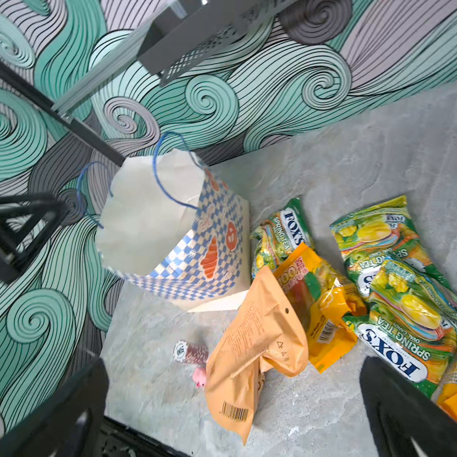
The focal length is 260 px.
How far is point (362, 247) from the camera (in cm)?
44.7
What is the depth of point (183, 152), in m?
0.482
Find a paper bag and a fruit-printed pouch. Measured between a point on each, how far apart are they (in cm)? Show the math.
Paper bag: at (262, 343), depth ≈ 40.6 cm
Fruit-printed pouch: at (373, 234), depth ≈ 44.2 cm
Offset in the image plane ≈ 25.3 cm
Depth offset = 44.2 - 40.6 = 3.6 cm
Distance = √(offset in the image plane² + depth offset²) = √(25.3² + 3.6²) = 25.6 cm
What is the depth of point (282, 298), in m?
0.411
